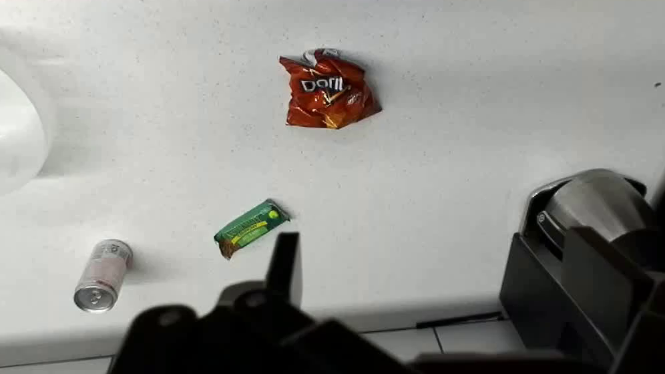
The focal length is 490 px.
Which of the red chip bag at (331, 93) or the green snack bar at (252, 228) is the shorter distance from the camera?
The red chip bag.

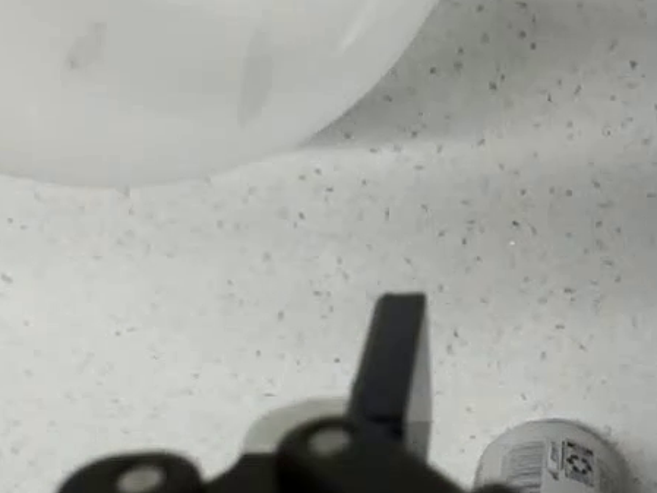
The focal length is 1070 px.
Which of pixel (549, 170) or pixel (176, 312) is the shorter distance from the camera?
Pixel (549, 170).

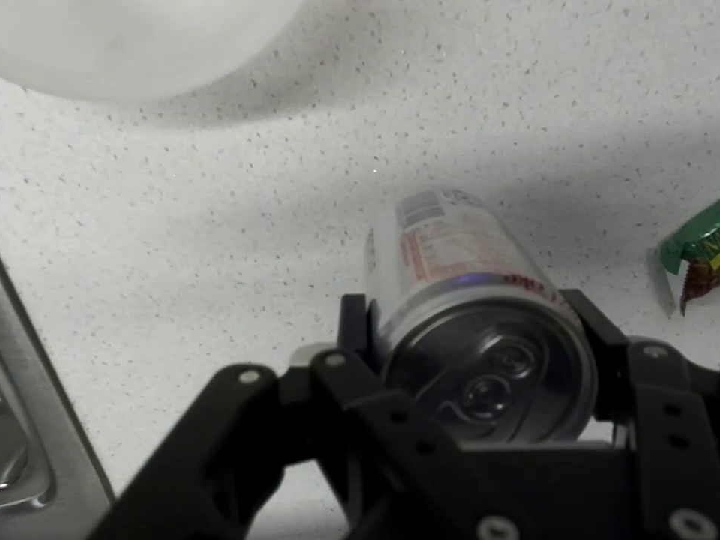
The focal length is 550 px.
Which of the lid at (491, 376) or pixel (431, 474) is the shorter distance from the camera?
Pixel (431, 474).

